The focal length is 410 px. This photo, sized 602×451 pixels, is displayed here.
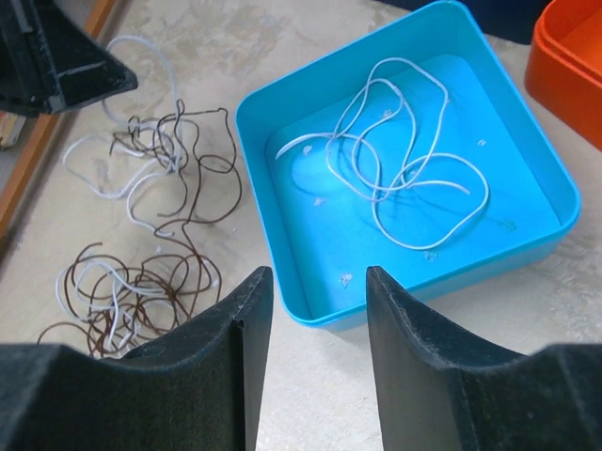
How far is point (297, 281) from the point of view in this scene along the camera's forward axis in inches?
11.97

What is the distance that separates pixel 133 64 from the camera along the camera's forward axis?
47.3cm

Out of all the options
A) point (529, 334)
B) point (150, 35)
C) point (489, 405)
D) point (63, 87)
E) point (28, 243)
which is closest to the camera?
point (489, 405)

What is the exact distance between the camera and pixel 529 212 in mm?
270

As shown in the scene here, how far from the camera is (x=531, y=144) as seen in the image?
0.252 metres

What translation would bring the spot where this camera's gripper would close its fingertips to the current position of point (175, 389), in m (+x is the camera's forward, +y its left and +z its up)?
(-0.097, 0.022, -0.003)

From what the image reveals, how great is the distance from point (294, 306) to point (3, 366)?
0.786 feet

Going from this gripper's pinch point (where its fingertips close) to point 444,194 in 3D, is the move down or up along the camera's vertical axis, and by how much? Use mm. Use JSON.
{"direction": "up", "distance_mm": 40}

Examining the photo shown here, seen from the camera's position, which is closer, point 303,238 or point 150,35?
point 303,238

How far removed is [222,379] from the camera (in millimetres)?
75

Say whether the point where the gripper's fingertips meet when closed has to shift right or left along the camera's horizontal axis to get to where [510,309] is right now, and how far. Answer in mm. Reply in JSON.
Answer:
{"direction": "right", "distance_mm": 131}

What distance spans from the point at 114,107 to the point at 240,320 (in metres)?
0.442

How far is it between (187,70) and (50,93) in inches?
7.51

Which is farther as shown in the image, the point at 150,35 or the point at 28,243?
the point at 150,35

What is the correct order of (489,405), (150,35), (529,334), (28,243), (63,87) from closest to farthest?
1. (489,405)
2. (529,334)
3. (63,87)
4. (28,243)
5. (150,35)

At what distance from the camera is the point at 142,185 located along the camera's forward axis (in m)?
0.411

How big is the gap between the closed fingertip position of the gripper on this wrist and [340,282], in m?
0.158

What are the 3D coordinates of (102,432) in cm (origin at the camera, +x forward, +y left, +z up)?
(4.2, 2.0, -2.1)

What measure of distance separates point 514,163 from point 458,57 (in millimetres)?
103

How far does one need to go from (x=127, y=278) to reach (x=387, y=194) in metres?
0.245

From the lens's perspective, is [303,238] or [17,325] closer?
[303,238]

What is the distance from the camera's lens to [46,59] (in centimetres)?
26.3

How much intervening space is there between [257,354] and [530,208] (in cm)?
23.7

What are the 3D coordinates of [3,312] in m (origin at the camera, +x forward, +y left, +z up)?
(0.428, 0.303, -0.089)

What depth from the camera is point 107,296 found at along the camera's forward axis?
1.252 feet

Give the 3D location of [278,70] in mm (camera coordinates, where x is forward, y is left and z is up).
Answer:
(392, 21, 147)

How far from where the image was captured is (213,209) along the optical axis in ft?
1.214
